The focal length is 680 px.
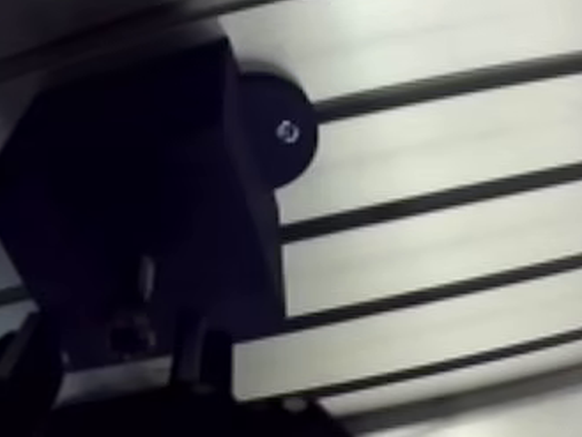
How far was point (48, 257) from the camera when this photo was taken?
18.9 cm

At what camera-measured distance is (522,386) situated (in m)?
0.339

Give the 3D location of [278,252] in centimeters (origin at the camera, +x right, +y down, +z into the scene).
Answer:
(-0.4, 1.1, 22.2)

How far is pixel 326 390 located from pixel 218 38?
0.191m

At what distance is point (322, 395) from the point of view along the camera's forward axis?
0.338 metres

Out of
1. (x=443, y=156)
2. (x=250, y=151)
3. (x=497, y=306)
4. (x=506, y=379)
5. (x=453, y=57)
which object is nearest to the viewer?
(x=250, y=151)

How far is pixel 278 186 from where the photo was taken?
246mm

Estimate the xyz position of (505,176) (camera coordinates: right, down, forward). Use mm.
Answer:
(87, -18, 266)

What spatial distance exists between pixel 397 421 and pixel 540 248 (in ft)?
0.396

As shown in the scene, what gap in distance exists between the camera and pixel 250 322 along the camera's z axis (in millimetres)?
208

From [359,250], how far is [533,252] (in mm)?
80

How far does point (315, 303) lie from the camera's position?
299mm

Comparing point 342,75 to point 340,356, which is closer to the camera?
point 342,75

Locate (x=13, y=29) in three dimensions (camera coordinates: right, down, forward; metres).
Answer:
(-0.096, -0.068, 0.217)

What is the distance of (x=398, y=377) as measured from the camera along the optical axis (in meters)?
0.335

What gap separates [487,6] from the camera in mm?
226

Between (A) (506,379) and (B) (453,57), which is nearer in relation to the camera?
(B) (453,57)

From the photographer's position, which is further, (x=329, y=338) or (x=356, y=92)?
(x=329, y=338)

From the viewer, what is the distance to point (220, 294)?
20.1 cm

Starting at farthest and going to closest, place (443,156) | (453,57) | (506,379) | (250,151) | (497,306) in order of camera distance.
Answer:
1. (506,379)
2. (497,306)
3. (443,156)
4. (453,57)
5. (250,151)

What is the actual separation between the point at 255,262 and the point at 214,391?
0.067 metres

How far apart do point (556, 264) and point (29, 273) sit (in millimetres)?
229

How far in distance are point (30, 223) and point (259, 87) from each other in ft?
0.302
